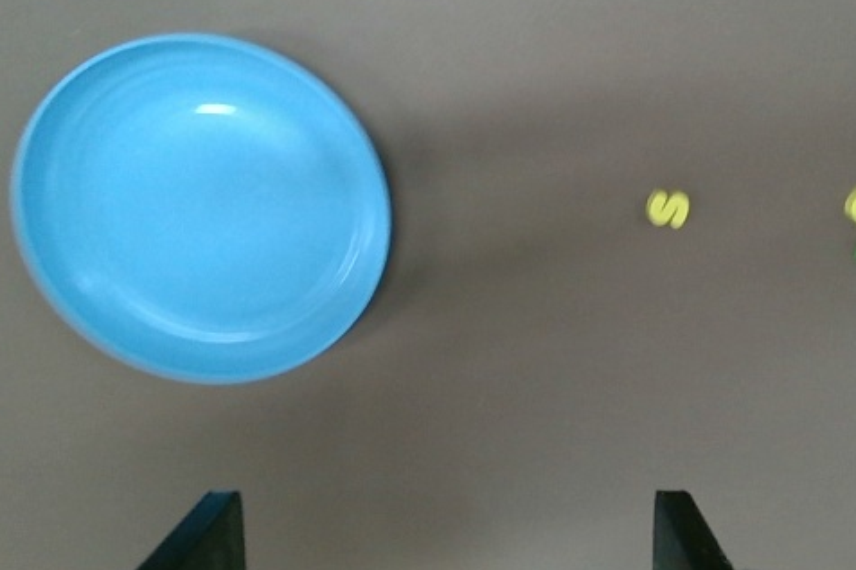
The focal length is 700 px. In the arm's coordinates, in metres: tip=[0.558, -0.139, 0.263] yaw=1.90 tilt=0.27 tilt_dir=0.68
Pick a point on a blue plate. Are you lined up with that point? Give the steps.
Blue plate: pixel (198, 195)
Going straight down, the gripper lands at: (432, 199)
Gap right in the image ~ -0.133 m
Gap up in the image ~ 0.012 m
Image right, in the arm's axes = (cos(yaw), sin(yaw)) = (cos(1.90), sin(1.90)) = (-0.323, 0.946)
Image up, in the arm's axes = (-sin(yaw), cos(yaw)) = (-0.946, -0.323)
Move = gap right * image right + gap up * image up = -0.133 * (-0.323, 0.946) + 0.012 * (-0.946, -0.323) = (0.032, -0.130) m
New position = tip + move = (0.558, -0.139) + (0.032, -0.130) = (0.590, -0.269) m
Length of the move = sqrt(0.032**2 + (-0.130)**2) = 0.134 m
Lined up (within 0.02 m)? 0.134 >= 0.02, so no
